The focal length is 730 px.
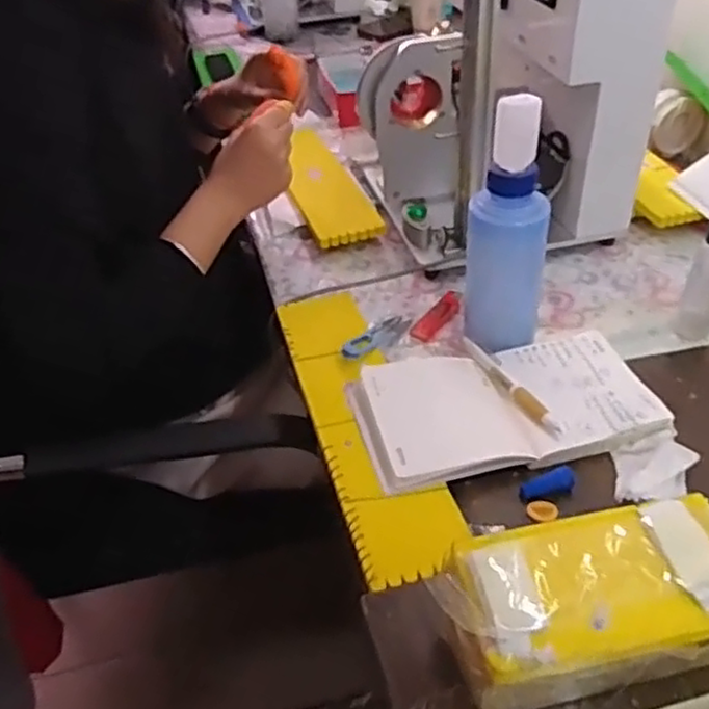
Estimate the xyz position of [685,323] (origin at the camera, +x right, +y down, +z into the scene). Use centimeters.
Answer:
(30.7, -2.8, 68.0)

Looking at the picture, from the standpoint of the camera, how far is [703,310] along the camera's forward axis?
0.67 metres

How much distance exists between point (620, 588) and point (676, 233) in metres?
0.56

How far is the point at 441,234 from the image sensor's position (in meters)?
0.80

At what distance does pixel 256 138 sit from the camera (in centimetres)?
68.1

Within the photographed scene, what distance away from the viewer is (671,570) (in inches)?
15.40

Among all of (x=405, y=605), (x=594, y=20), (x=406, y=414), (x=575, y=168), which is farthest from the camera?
(x=575, y=168)

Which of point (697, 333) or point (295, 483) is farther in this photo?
point (295, 483)

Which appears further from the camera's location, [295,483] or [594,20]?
[295,483]

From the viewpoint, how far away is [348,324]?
0.72 metres

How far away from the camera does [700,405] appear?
2.029ft

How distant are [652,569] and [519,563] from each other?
7.0cm

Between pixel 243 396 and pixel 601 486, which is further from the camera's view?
pixel 243 396

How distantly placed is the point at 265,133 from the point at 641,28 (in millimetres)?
356

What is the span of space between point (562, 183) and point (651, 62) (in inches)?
5.47

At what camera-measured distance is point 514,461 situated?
1.869 ft

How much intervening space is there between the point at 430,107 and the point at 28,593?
2.268 ft

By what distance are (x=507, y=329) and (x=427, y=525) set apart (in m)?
0.21

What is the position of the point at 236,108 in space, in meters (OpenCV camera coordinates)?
(-0.133, -0.277, 0.826)

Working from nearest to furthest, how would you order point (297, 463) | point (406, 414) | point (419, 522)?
point (419, 522) → point (406, 414) → point (297, 463)

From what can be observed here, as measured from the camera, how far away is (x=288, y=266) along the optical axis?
82.8cm

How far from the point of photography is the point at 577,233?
0.79 metres

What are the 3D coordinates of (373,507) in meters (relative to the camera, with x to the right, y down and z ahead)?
(0.014, 0.114, 0.544)
